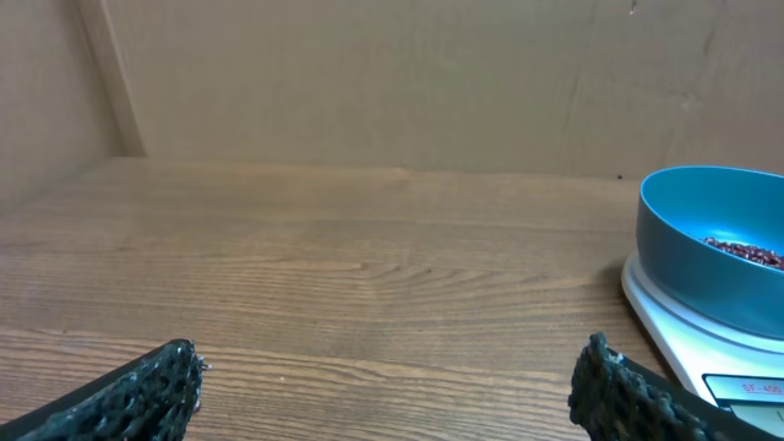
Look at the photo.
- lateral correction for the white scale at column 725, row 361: right
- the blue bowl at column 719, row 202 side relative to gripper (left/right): right
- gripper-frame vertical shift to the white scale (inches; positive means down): 5.2
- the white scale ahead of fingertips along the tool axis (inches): 5.1
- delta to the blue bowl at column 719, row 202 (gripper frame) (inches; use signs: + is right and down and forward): (11.7, 2.8, 10.2)
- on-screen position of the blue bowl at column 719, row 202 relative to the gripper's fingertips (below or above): above
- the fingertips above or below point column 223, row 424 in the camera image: above
